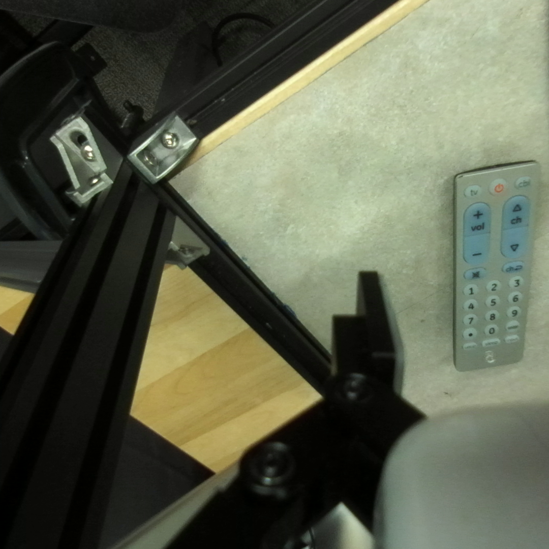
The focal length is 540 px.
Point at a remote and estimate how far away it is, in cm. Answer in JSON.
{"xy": [498, 187], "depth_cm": 30.7}
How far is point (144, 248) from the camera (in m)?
0.251
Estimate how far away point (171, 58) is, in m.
1.106
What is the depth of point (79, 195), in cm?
26.1
